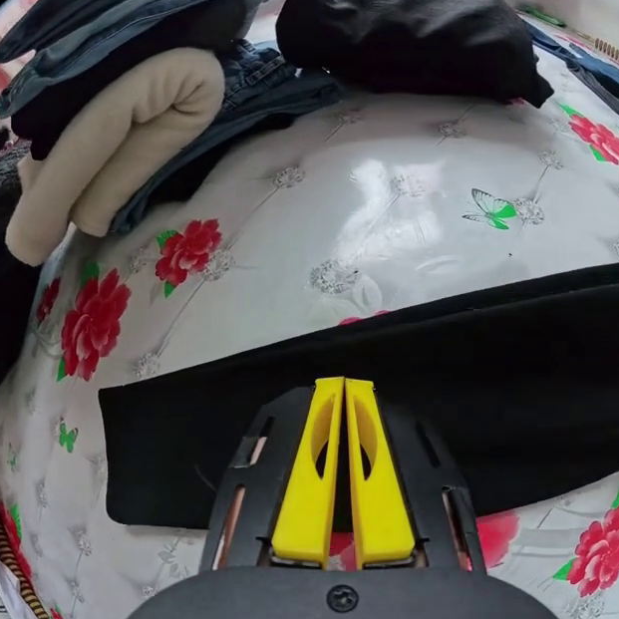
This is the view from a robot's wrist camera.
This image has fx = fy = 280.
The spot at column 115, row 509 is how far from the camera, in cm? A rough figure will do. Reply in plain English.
Approximately 18 centimetres.
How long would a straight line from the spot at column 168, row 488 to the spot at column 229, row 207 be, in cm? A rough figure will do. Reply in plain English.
About 26 centimetres apart.
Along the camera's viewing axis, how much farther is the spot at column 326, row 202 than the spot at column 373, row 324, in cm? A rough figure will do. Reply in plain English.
Looks like 6 centimetres.
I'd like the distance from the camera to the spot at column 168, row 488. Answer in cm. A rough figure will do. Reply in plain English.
18 centimetres.
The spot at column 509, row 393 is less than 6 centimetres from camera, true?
No.
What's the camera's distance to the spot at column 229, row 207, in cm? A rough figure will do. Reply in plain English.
Depth: 28 centimetres.
